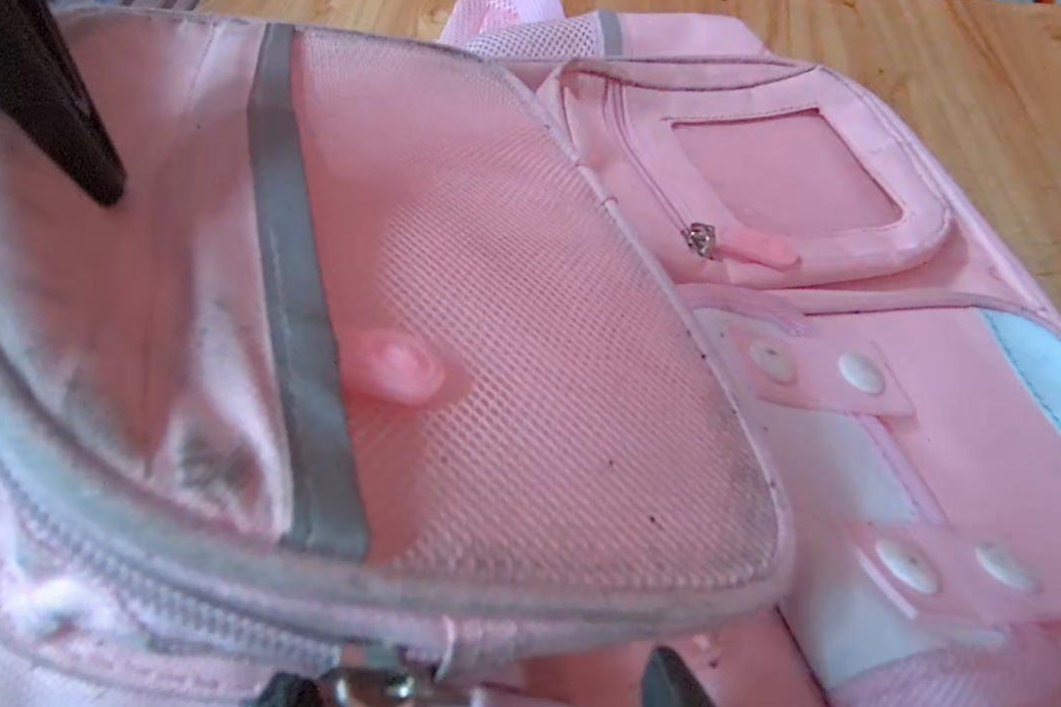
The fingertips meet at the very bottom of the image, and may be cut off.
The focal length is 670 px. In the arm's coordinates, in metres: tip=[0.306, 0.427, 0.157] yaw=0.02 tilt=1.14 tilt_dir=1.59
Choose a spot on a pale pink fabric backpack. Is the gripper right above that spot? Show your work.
Pale pink fabric backpack: pixel (530, 353)
Spot straight below the gripper: (471, 683)
Error right in the picture ≈ 0.012 m
Error up in the picture ≈ 0.054 m
Picture right, in the arm's axes = (cos(yaw), sin(yaw)) = (cos(0.02), sin(0.02)) = (1.000, 0.020)
Picture up, in the arm's axes = (-sin(yaw), cos(yaw)) = (-0.020, 1.000)
Move = error right × picture right + error up × picture up = 0.012 × (1.000, 0.020) + 0.054 × (-0.020, 1.000) = (0.011, 0.054) m
Goal = tip + move = (0.306, 0.427) + (0.011, 0.054) = (0.317, 0.481) m
Length of the move = √(0.011² + 0.054²) = 0.055 m
Lined up (within 0.02 m)? 0.055 ≥ 0.02, so no
